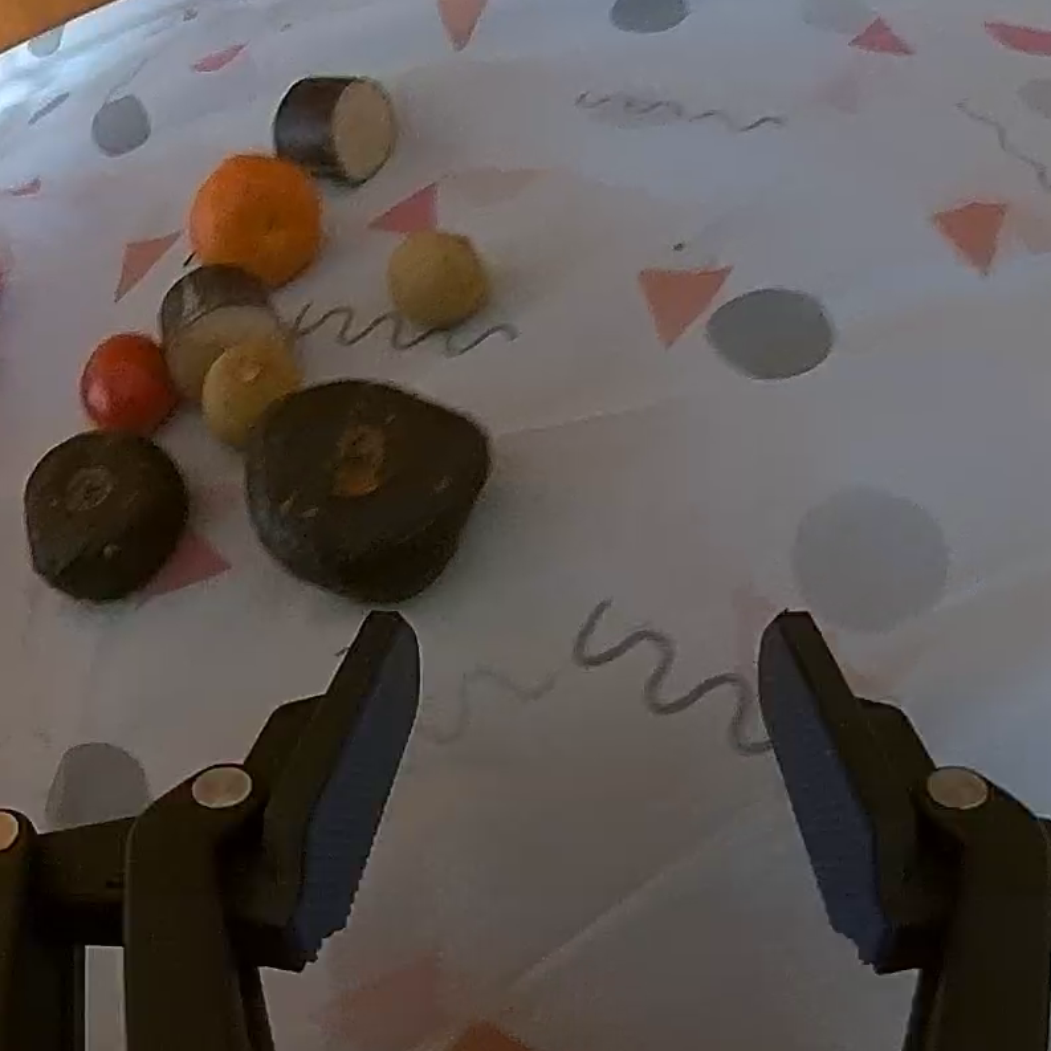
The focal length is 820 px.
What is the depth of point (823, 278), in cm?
19.8
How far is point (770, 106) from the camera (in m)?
0.248
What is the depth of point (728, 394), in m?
0.180
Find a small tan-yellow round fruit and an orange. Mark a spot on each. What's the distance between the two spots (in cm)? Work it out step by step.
Small tan-yellow round fruit: pixel (439, 278), depth: about 19.8 cm
Orange: pixel (255, 212), depth: about 21.3 cm
Difference across the image: about 6.2 cm
Depth difference = 21.3 - 19.8 = 1.5 cm
Straight-line distance = sqrt(difference across the image^2 + depth difference^2) = sqrt(6.2^2 + 1.5^2) = 6.4 cm
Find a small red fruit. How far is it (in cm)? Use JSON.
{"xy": [129, 391], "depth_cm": 18.8}
